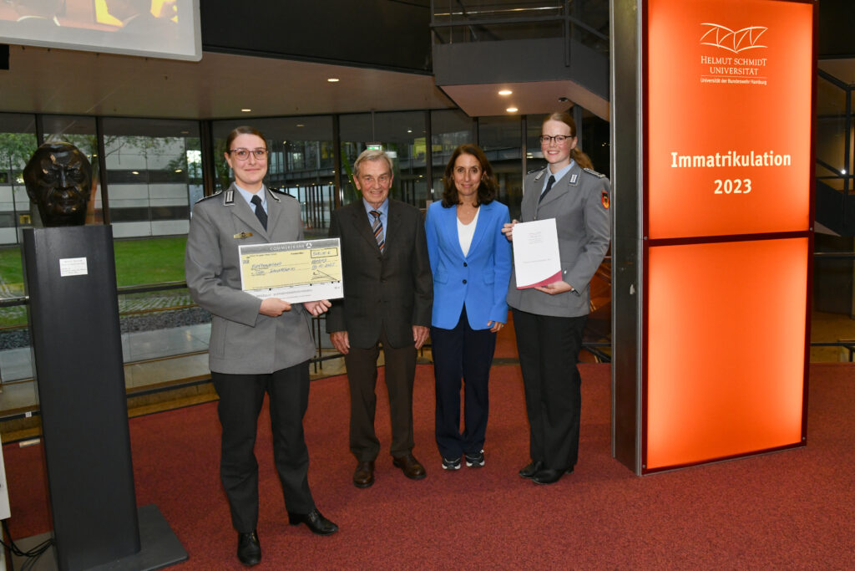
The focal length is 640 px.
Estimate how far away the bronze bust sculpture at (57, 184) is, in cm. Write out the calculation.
Edge pixels: (57, 142), (57, 227)
Real size ≈ 32.0 cm
Size in the image = 227 - 142 = 85 px
Distance = focal length · real size / size in the image = 640 · 32.0 / 85 = 240.9 cm
